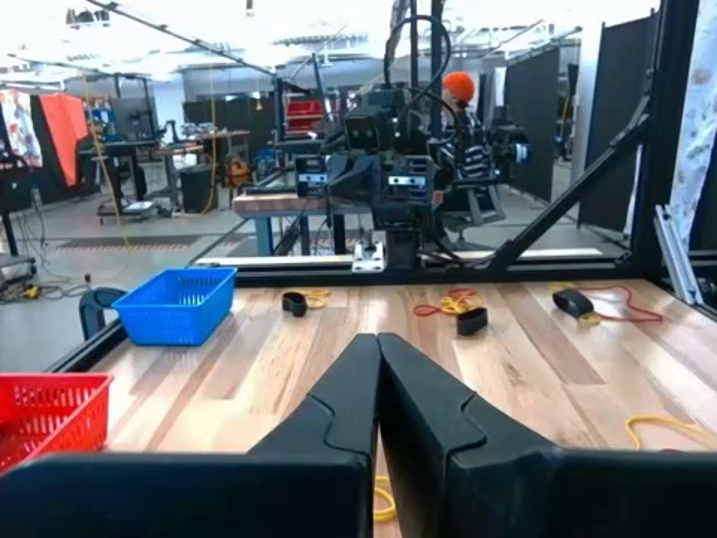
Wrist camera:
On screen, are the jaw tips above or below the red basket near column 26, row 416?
The jaw tips appear above the red basket near column 26, row 416 in the frame.
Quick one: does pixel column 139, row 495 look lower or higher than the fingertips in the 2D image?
Pixel column 139, row 495 is lower in the 2D image.
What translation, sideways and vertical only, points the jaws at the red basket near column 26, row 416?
Adjust 27.9 cm to the left and 20.2 cm down.
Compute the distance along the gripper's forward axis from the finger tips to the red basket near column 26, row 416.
Looks like 25.0 cm.
